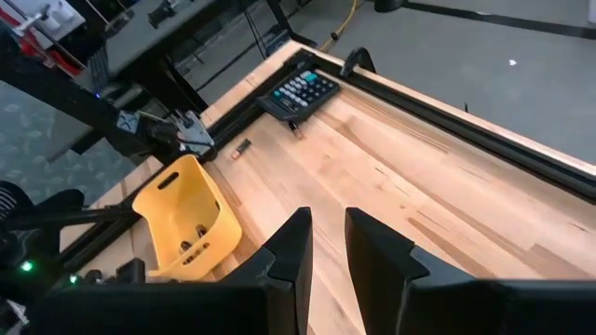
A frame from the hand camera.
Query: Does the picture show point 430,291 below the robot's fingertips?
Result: yes
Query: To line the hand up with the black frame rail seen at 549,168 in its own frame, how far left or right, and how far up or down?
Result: 268 millimeters to the right and 66 millimeters down
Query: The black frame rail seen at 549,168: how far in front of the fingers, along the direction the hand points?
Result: 224 millimeters
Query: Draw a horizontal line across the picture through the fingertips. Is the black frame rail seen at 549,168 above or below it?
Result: above
